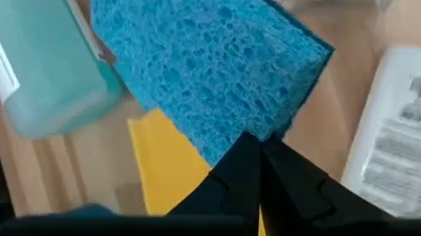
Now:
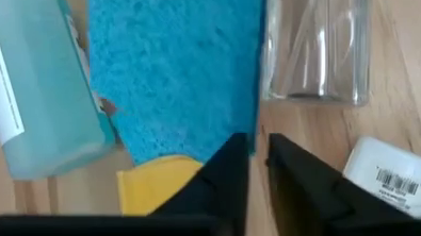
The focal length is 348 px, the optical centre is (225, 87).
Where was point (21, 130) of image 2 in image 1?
[17, 85]
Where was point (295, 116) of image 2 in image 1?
hidden
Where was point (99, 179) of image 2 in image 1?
[114, 132]
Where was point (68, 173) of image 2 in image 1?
[83, 130]
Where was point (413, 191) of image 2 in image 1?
out of view
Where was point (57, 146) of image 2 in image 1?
[56, 98]
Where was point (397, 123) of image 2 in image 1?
out of view
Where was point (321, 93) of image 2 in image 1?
out of view
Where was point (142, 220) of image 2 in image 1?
on the gripper
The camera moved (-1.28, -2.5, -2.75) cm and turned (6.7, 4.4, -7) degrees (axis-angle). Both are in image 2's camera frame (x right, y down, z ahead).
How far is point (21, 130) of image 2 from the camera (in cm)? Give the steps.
Match in image 1: (17, 85)
Lens distortion: small
Without the rotation = (17, 85) rotated by (-6.7, -4.4, 7) degrees = (-22, 98)
Parallax in x = -22 - 21 = -43 px
Pixels from centre = -22 - 225 = -247 px
Depth = (focal length * move right - pixels from centre * move ahead) / parallax = (348 * (-1.28) - (-247) * (-2.75)) / (-43) = (-445.44 - 679.25) / (-43) = -1124.69 / (-43) = 26.2 cm
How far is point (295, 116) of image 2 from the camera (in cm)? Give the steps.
Match in image 1: hidden, so can't triangulate
Depth by eye ~ 29.1 cm
